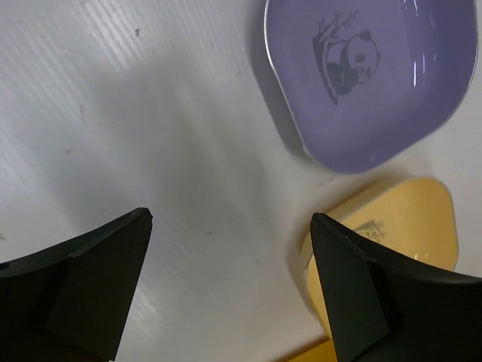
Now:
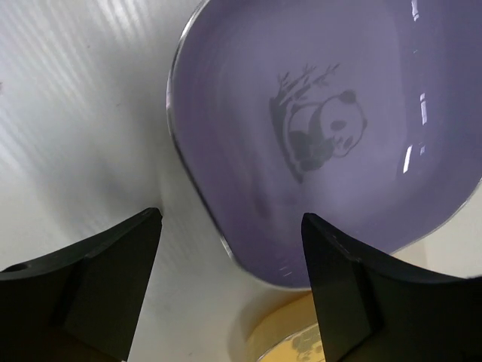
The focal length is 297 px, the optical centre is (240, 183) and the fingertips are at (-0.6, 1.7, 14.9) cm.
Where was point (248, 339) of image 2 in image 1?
[301, 250]
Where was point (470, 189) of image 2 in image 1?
[461, 95]
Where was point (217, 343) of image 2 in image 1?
[277, 253]
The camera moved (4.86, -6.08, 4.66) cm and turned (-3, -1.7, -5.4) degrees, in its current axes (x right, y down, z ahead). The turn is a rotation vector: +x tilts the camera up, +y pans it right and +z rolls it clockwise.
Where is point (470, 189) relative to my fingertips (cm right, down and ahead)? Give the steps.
In image 1: (461, 95)
Lens distortion: small
With the camera's turn undone = (461, 95) rotated by (3, 1.7, 5.4) degrees = (487, 98)
Disparity in y = 98 - 189 = -91 px
Pixels from centre = 98 - 183 = -85 px
Depth = (focal length × move down - pixels from centre × move ahead) / disparity = (297 × (-6.08) - (-85) × 4.66) / (-91) = (-1805.76 - (-396.1)) / (-91) = -1409.66 / (-91) = 15.5 cm
Right of the camera ≈ 12.2 cm
Down from the camera ≈ 0.3 cm
Offset = (right, down, depth) - fingertips = (12.2, 0.3, 15.5) - (-0.6, 1.7, 14.9) = (12.8, -1.4, 0.6) cm
Between the fingers? no
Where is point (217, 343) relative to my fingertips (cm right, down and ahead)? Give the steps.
In image 1: (277, 253)
Lens distortion: small
With the camera's turn undone = (277, 253) rotated by (3, 1.7, 5.4) degrees = (280, 241)
Disparity in y = 241 - 343 = -102 px
Pixels from centre = 241 - 183 = 58 px
Depth = (focal length × move down - pixels from centre × move ahead) / disparity = (297 × (-6.08) - 58 × 4.66) / (-102) = (-1805.76 - 270.28) / (-102) = -2076.04 / (-102) = 20.4 cm
Right of the camera = (x - centre x) × depth / focal length = (217 - 240) × 20.4 / 297 = -1.6 cm
Down from the camera = (y - centre y) × depth / focal length = (343 - 183) × 20.4 / 297 = 11.0 cm
Offset = (right, down, depth) - fingertips = (-1.6, 11.0, 20.4) - (-0.6, 1.7, 14.9) = (-1.0, 9.3, 5.5) cm
Between the fingers? no
